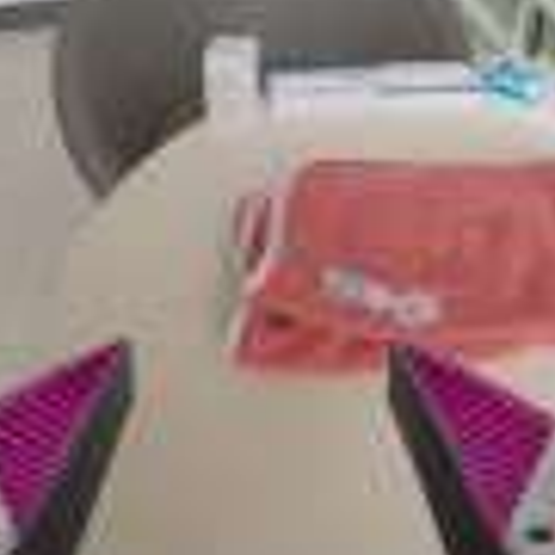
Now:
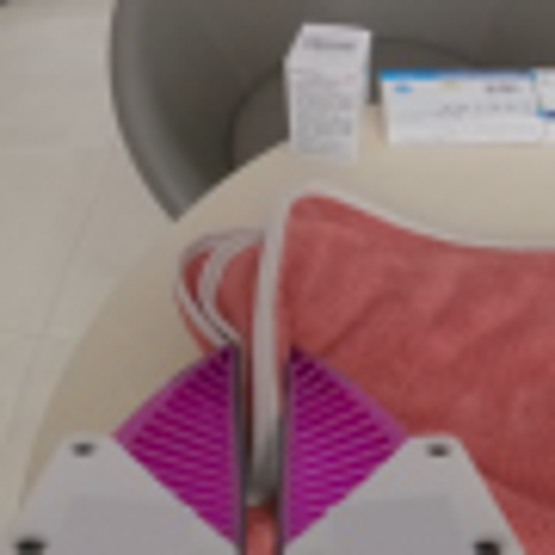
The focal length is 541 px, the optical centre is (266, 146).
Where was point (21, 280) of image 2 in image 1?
out of view
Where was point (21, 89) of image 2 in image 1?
out of view
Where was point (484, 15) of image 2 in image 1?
[365, 40]
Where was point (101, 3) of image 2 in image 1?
[22, 43]
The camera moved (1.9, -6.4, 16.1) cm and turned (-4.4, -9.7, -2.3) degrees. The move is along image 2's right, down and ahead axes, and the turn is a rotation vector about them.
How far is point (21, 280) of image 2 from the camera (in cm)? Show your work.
In image 1: out of view, so can't triangulate
Depth ≈ 120.7 cm
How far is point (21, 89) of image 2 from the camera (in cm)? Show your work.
In image 1: out of view, so can't triangulate
Depth ≈ 182.4 cm
